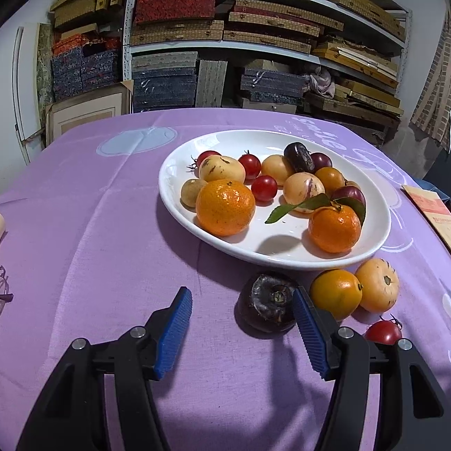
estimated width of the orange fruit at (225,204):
1.8 inches
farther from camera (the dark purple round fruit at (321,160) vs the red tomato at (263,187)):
the dark purple round fruit
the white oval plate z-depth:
7.1 inches
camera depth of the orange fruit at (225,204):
6.0 inches
